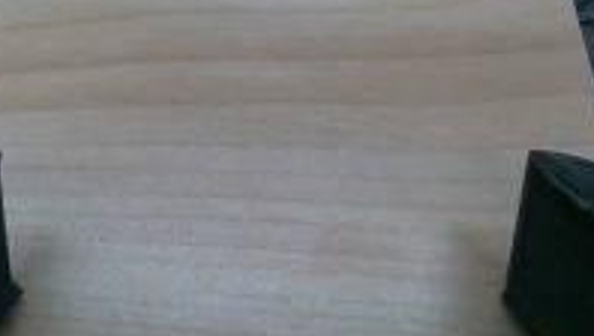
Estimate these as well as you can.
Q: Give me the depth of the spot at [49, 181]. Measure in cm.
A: About 10.8 cm from the camera.
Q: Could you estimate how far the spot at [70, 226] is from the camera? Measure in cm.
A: Approximately 10.5 cm.
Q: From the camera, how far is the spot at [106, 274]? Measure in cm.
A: It's 10.2 cm away.
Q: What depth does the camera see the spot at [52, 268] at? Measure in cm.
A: Somewhere near 10.2 cm.
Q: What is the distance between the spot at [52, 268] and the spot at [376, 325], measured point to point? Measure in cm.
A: Close to 5.2 cm.
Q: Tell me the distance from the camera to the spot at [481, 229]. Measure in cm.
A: That's 11.4 cm.
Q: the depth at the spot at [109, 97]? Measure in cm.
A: It's 11.7 cm away.
